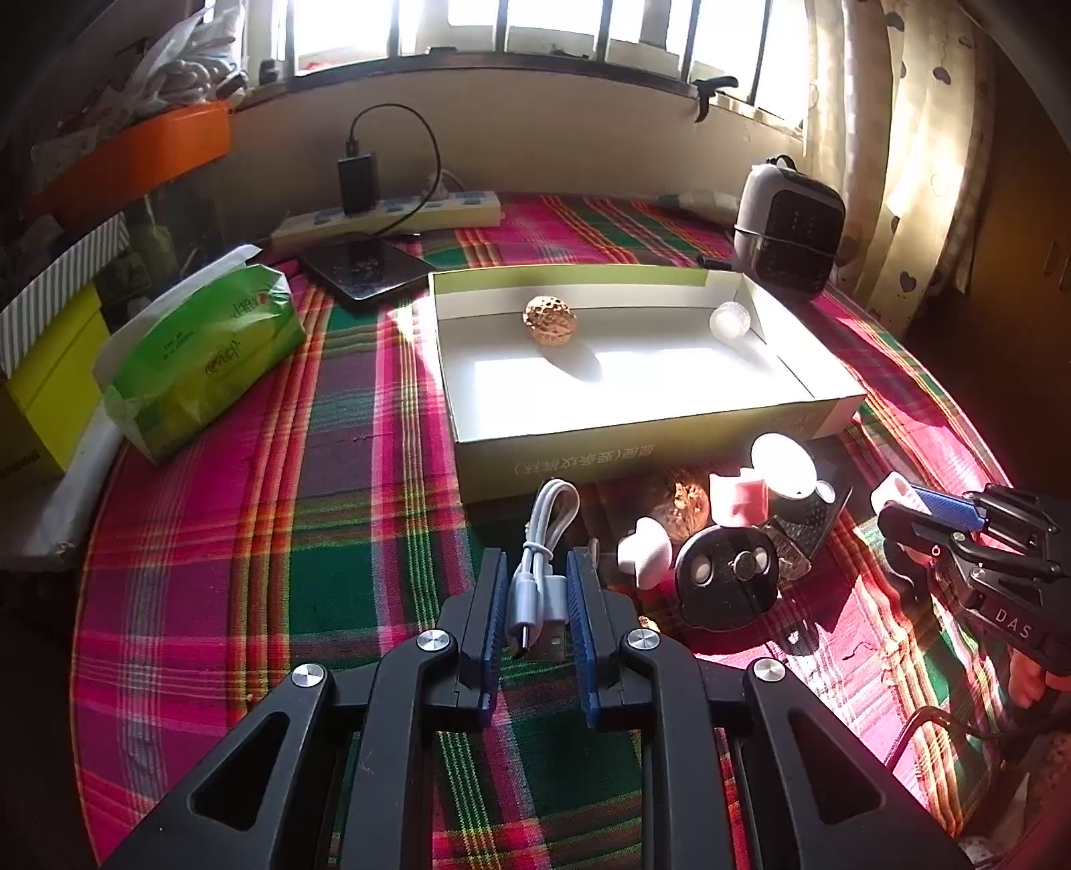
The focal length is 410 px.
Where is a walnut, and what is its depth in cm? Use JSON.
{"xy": [549, 320], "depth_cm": 22.5}
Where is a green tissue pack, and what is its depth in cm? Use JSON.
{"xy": [201, 352], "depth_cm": 17.3}
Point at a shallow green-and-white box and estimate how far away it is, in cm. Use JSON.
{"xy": [643, 446], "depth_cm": 16.4}
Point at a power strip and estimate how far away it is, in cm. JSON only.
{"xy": [395, 215], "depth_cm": 35.9}
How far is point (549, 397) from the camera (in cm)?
21.1
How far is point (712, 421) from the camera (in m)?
0.16
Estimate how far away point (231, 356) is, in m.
0.18
